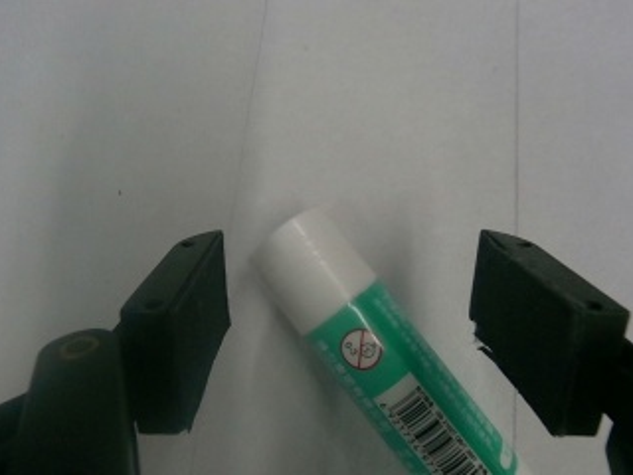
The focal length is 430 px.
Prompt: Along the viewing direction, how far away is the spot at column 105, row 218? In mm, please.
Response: 131 millimetres

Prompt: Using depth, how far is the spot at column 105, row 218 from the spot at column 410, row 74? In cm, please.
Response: 11.3 centimetres

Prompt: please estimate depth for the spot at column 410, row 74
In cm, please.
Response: 15.1 centimetres

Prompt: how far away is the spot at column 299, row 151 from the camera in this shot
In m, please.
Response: 0.143 metres

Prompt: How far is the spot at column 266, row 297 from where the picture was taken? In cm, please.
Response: 12.5 centimetres

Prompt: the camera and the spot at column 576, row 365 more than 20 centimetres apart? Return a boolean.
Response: false

